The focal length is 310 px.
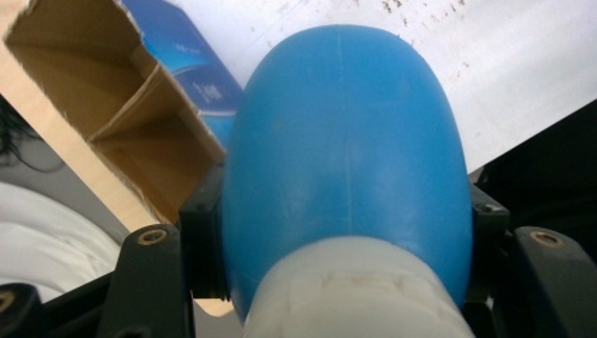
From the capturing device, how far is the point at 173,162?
1.136 ft

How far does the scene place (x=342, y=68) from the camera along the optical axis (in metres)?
0.075

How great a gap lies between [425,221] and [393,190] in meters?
0.010

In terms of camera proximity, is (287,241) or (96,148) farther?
(96,148)

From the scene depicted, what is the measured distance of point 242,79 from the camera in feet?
1.280

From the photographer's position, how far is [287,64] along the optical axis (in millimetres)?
78

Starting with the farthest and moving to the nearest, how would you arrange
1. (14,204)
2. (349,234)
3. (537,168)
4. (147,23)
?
(14,204), (537,168), (147,23), (349,234)

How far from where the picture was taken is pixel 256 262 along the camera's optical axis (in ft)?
0.224

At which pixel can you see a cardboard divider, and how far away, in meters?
[151,96], 0.273 meters

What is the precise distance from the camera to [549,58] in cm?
34.6

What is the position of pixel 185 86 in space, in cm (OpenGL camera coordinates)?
(-9.1, 6.7, -24.7)

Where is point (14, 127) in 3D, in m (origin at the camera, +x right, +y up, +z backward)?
(-1.074, 0.157, -1.150)

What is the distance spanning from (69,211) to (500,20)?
1484 millimetres

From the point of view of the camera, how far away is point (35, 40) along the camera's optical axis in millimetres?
263

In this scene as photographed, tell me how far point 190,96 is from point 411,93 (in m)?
0.210

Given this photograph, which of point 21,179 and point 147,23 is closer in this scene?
point 147,23

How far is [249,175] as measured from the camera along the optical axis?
0.235 ft
